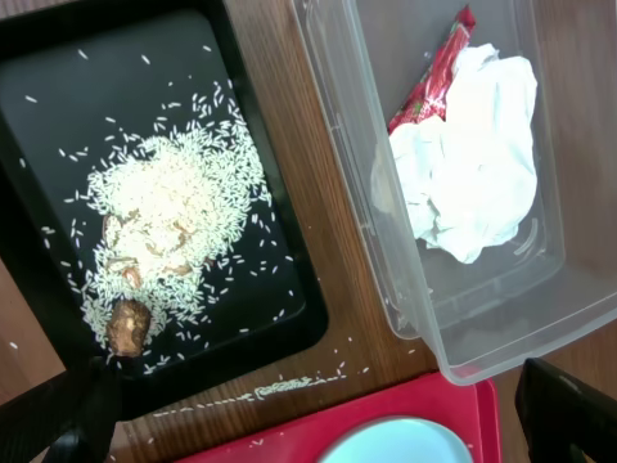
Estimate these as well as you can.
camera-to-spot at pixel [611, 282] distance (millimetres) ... 324
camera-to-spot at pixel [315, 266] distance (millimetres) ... 354
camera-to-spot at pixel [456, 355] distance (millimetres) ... 317
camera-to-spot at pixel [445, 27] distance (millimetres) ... 322
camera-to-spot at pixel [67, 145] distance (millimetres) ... 291
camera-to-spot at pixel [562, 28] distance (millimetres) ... 314
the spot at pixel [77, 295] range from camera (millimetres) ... 316
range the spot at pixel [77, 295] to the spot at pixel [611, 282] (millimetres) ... 415
